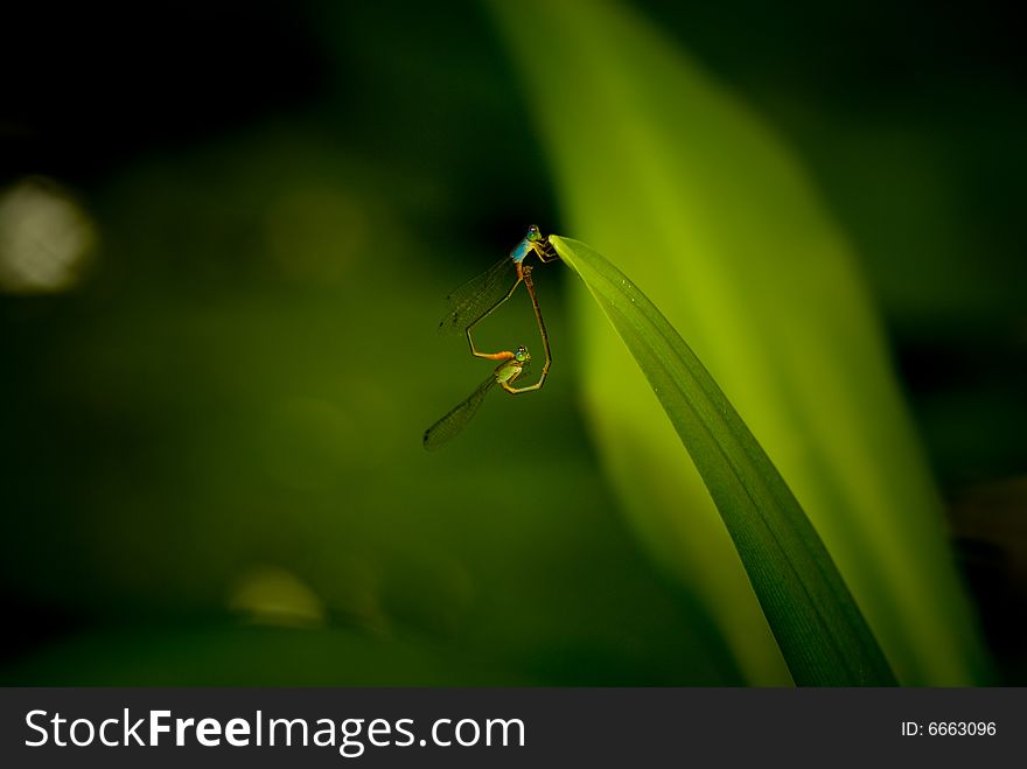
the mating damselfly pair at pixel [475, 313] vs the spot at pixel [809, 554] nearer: spot at pixel [809, 554]
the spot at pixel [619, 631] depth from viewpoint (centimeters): 14
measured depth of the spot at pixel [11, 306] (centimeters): 16
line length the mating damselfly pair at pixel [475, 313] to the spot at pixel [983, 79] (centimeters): 9
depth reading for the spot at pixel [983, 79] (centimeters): 16
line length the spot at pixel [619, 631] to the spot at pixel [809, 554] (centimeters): 6
